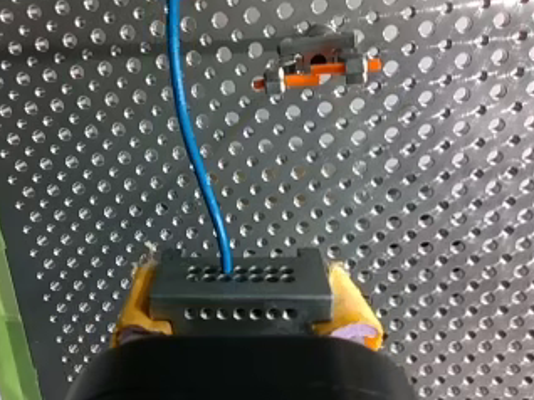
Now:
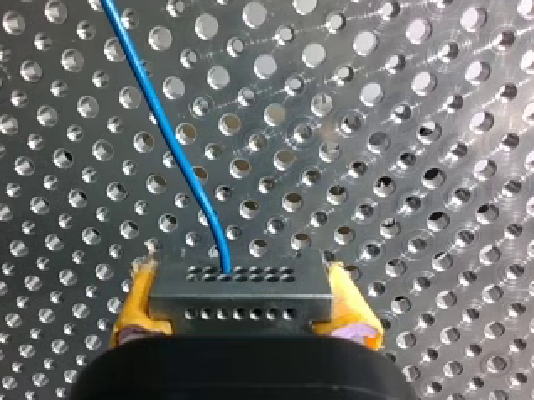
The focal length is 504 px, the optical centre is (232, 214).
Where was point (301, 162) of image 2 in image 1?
[375, 279]
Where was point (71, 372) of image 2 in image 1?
hidden
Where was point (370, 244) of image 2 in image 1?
[411, 331]
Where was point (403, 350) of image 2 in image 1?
[422, 398]
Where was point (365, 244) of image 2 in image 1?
[407, 331]
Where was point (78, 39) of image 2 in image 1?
[249, 193]
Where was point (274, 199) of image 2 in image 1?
hidden
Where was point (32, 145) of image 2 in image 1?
[204, 246]
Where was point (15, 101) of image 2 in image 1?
[200, 220]
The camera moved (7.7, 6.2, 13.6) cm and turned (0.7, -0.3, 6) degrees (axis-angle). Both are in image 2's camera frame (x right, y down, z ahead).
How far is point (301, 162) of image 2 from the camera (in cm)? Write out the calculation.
In image 1: (375, 279)
Lens distortion: small
Corrected for the turn = (375, 279) rotated by (-0.7, 0.3, -6) degrees = (384, 270)
Shift in y = 270 - 162 = 108 px
Pixels from centre = 270 - 214 = 56 px
Depth = (focal length × move down - pixels from centre × move ahead) / shift = (504 × 6.2 - 56 × 13.6) / 108 = (3124.8 - 761.6) / 108 = 2363.2 / 108 = 21.9 cm
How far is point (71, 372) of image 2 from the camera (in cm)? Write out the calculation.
In image 1: hidden, so can't triangulate
Depth ≈ 28.6 cm
